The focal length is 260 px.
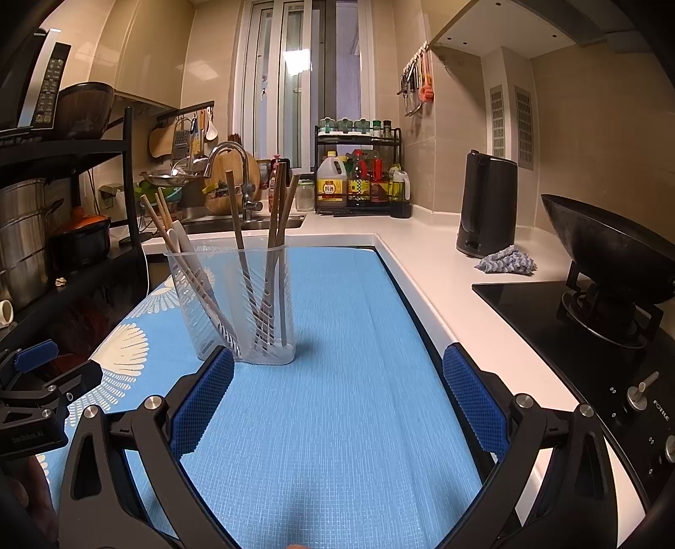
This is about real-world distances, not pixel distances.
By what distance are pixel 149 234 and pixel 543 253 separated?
1402mm

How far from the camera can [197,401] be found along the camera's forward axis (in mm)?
74

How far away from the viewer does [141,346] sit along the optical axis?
0.310 metres

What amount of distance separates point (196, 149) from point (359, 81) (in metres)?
0.955

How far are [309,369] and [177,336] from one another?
22.6 cm

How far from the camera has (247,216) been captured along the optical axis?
115.1cm

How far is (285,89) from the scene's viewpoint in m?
1.152

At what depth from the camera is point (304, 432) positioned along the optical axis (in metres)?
0.216

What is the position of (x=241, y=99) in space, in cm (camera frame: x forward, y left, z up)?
(113.5, 54.1, 99.3)

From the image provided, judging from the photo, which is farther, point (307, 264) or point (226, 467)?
point (307, 264)

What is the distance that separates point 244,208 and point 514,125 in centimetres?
116.3

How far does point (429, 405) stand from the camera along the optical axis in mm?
242

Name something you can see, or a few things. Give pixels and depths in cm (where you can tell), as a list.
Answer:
- grey cloth (506,260): 46.0 cm
- clear plastic utensil holder (232,304)
- wok (608,249)
- blue mat (338,422): 22.8 cm
- black kettle (485,203): 48.9 cm
- bottle rack (359,169): 107.1 cm

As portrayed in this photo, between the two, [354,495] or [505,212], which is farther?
[505,212]

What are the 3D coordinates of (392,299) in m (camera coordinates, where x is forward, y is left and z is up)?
(0.477, -0.103, -0.043)

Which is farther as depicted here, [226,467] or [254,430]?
[254,430]

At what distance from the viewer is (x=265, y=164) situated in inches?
47.41

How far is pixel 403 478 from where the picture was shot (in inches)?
6.50
